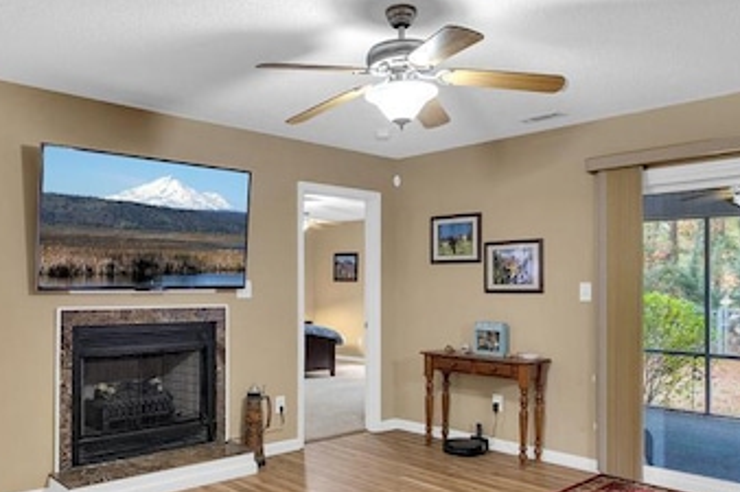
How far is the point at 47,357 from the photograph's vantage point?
372 centimetres

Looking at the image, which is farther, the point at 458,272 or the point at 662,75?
the point at 458,272

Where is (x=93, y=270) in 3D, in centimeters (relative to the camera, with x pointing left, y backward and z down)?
(168, -383, 15)

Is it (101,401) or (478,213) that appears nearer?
(101,401)

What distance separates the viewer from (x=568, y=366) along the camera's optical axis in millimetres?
4779

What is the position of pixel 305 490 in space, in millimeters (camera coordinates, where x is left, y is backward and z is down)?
(415, -4015, 1549)

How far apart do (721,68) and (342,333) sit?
26.8ft

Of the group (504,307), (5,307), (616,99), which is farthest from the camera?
(504,307)

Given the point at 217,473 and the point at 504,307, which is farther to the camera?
the point at 504,307

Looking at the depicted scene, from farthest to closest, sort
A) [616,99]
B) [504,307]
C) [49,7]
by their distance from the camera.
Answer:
[504,307]
[616,99]
[49,7]

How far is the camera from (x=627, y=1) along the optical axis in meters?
2.82

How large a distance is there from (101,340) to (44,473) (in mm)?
852

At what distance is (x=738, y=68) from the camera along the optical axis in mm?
3733

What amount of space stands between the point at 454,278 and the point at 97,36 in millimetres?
3429

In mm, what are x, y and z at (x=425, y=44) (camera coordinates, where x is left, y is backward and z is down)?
(-194, -2493, -732)

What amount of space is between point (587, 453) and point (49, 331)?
12.0 feet

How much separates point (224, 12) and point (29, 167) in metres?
1.71

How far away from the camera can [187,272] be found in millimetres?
4285

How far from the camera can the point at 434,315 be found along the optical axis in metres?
5.66

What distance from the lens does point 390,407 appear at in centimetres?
582

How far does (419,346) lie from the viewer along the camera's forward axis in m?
5.76

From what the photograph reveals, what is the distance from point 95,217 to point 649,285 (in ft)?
11.7

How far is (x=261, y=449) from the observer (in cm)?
456
